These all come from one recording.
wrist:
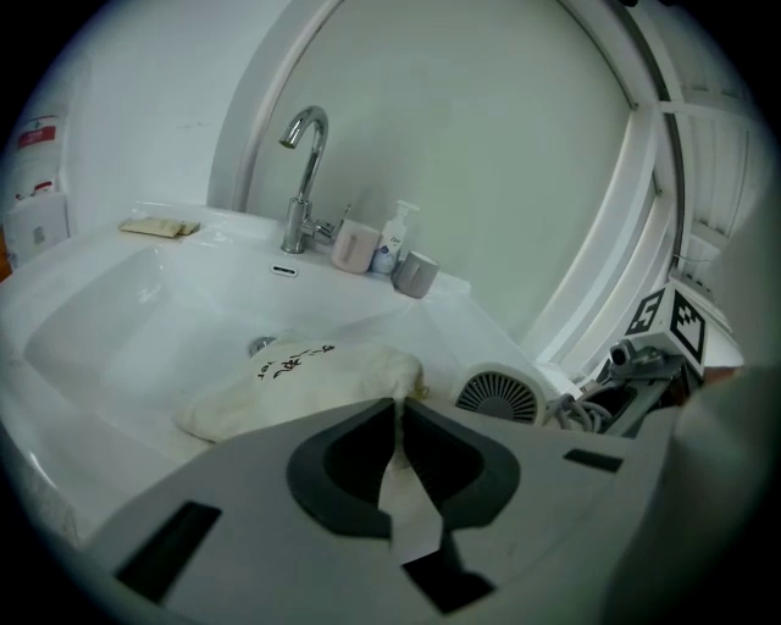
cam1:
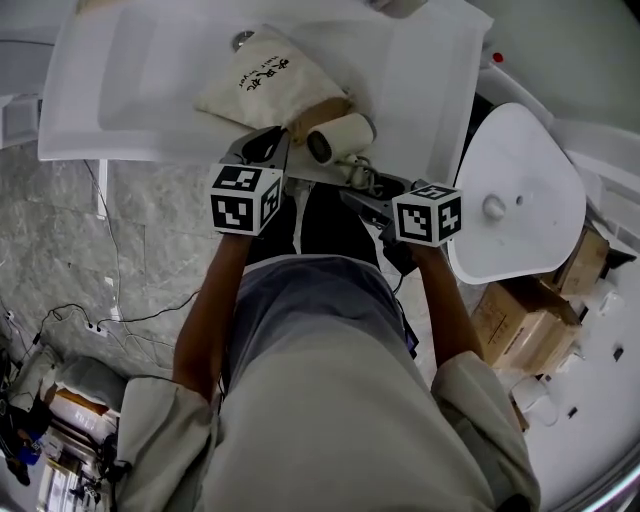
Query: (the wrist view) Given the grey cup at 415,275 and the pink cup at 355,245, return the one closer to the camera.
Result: The pink cup
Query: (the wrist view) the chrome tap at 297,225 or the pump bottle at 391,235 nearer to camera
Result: The chrome tap
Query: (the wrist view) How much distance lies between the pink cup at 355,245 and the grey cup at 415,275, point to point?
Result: 14.5 cm
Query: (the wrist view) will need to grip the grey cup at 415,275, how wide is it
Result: 9.2 cm
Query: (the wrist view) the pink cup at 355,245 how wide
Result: 8.1 cm
